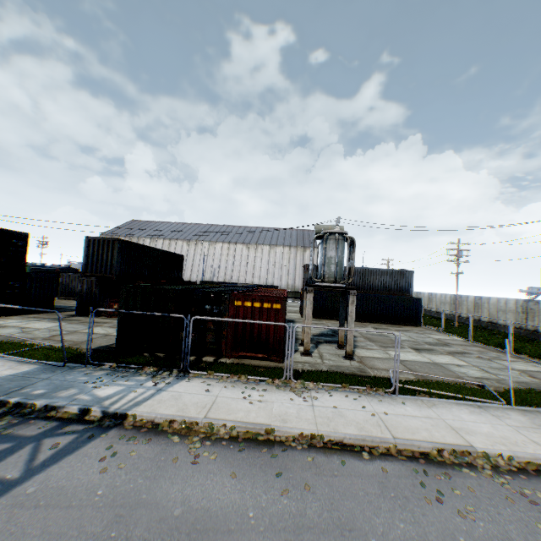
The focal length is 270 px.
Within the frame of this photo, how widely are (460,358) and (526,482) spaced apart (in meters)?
11.1

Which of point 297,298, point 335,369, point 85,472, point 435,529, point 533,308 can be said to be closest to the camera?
point 435,529

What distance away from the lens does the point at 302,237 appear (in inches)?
2462

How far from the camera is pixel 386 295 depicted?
100ft

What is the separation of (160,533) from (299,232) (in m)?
64.1

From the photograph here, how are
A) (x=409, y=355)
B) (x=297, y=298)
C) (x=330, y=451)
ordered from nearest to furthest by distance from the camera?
(x=330, y=451) < (x=409, y=355) < (x=297, y=298)

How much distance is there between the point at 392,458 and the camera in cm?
620

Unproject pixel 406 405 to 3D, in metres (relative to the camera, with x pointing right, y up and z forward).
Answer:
(4.34, -4.31, 8.66)

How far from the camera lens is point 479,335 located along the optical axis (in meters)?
23.5

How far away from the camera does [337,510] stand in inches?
184

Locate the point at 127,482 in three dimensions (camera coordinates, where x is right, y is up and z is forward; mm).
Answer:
(-2630, -3887, 4965)

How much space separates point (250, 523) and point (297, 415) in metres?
3.39

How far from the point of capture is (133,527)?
4090 millimetres

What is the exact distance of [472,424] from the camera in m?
7.66

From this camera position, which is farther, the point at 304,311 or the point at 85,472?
the point at 304,311

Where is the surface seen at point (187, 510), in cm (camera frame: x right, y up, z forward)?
(-137, -396, 445)

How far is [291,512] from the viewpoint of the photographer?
179 inches

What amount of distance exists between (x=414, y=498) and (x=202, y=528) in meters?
3.86

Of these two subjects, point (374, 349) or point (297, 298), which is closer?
point (374, 349)

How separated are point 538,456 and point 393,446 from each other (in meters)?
3.32

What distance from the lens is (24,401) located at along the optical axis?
286 inches

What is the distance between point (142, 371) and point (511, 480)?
1061 centimetres

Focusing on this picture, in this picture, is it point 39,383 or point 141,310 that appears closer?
point 39,383
